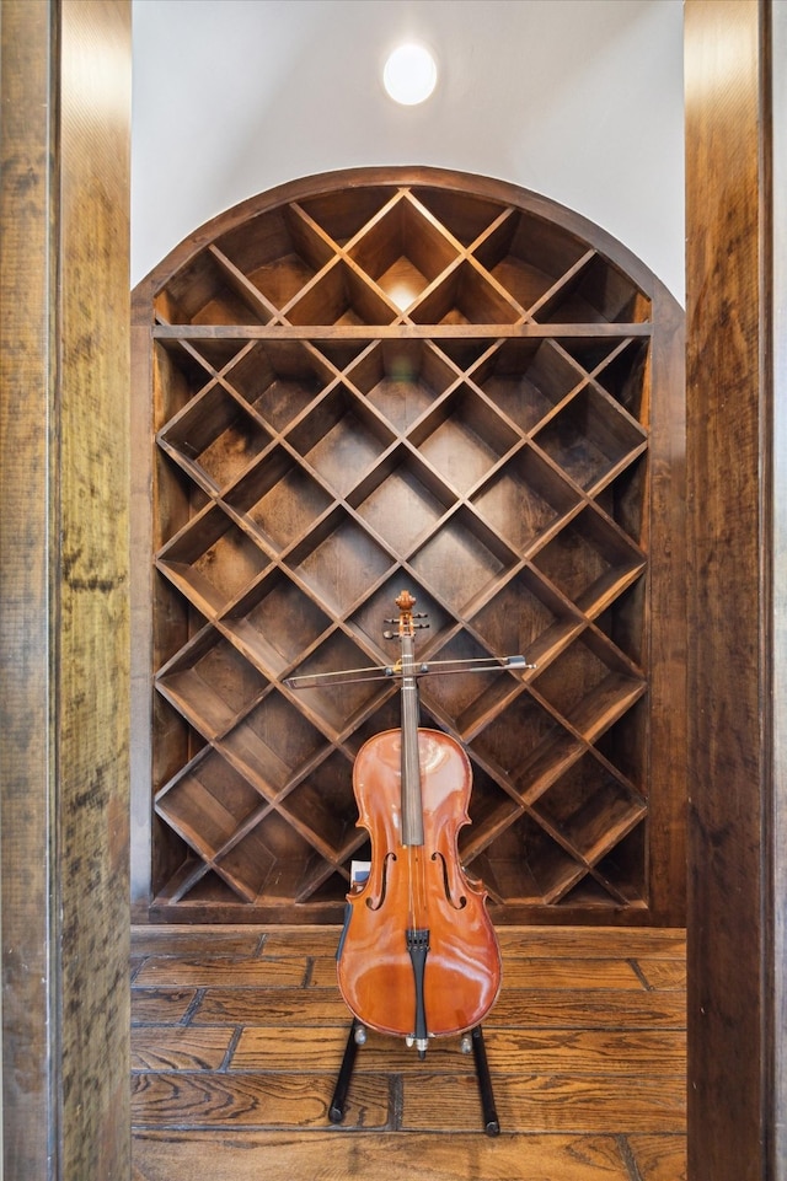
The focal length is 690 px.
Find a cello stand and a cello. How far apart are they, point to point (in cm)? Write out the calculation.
Cello stand: pixel (480, 1075), depth ≈ 169.8 cm
Cello: pixel (415, 882), depth ≈ 172.3 cm
Gap in the image plane ≈ 49.0 cm
Depth gap = 172.3 - 169.8 = 2.5 cm
Straight-line distance = √(gap in the image plane² + depth gap²) = √(49.0² + 2.5²) = 49.1 cm
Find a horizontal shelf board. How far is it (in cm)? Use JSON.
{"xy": [391, 329], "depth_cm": 235.6}
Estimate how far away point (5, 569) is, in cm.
102.4
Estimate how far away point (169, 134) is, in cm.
201.0
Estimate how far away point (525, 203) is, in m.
2.330
